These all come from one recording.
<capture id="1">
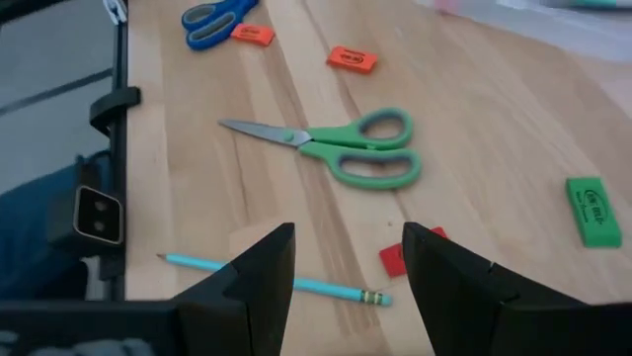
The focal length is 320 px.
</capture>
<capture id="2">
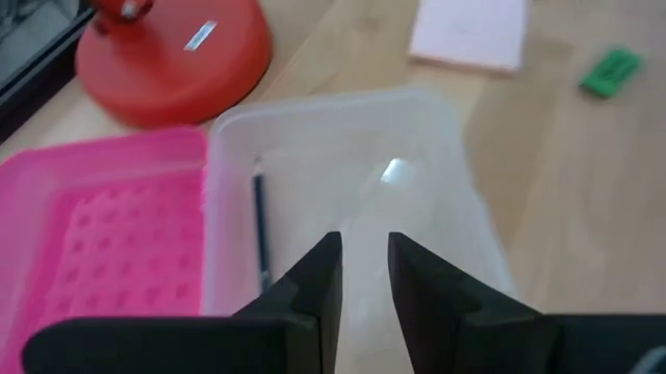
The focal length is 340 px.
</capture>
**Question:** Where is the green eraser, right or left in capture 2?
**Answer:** right

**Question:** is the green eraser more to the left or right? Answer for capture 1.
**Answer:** right

